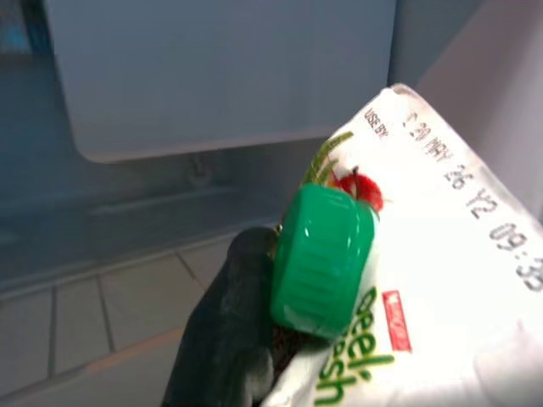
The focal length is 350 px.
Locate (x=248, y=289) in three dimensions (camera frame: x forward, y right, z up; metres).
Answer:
(0.064, -0.005, -0.016)

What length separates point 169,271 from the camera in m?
0.279

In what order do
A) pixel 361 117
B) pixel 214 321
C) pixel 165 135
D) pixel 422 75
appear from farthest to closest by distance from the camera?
pixel 422 75 > pixel 165 135 > pixel 361 117 > pixel 214 321

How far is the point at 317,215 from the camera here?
64 millimetres

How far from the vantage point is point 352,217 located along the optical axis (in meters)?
0.064

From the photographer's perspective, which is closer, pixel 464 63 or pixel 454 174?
pixel 454 174

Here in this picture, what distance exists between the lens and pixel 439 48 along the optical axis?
0.169 m

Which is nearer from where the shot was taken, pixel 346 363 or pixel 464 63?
pixel 346 363

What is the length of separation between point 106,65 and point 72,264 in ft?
0.760

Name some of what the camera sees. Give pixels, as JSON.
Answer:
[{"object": "carton", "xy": [424, 279]}]

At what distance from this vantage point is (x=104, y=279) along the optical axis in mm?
270

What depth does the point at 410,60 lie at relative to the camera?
0.181 meters

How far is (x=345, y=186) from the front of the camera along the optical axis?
0.074 m

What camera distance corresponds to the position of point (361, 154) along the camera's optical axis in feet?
0.248

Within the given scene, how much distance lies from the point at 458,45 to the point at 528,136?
53mm

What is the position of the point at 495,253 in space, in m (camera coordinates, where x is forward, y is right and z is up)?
(0.060, 0.039, -0.009)

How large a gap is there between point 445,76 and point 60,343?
0.884ft

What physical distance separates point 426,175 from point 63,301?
26.8 centimetres
